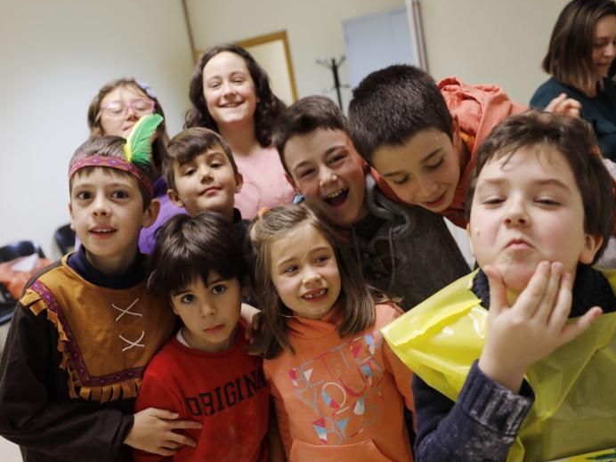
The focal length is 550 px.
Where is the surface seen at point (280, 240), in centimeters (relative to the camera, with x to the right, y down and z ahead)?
(-6, 2, 119)

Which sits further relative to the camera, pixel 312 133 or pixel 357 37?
pixel 357 37

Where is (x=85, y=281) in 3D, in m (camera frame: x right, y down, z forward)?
(-0.51, 0.12, 1.23)

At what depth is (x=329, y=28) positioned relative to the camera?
5785 millimetres

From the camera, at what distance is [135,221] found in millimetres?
1263

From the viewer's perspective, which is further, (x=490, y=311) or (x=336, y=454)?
(x=336, y=454)

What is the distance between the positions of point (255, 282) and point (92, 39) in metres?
5.03

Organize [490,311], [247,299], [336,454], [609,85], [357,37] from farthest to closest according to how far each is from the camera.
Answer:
[357,37]
[609,85]
[247,299]
[336,454]
[490,311]

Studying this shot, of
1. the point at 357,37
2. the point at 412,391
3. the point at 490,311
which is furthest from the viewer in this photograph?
the point at 357,37

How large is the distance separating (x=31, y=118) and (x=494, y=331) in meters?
4.97

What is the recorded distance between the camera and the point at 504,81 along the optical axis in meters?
3.55

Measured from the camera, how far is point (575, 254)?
2.52 ft

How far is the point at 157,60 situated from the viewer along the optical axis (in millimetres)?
6216

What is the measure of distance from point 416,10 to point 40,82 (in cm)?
341

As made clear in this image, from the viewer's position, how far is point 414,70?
122 cm

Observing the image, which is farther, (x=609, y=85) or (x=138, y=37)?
(x=138, y=37)

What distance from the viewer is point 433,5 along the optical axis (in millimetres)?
3286

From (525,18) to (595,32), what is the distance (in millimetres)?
1398

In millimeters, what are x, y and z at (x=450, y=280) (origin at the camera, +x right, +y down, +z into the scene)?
(354, 124, 1377)

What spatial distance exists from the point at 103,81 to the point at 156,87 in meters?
0.70

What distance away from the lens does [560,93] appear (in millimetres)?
2159

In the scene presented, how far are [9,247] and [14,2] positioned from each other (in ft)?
6.87

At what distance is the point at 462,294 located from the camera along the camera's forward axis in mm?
880
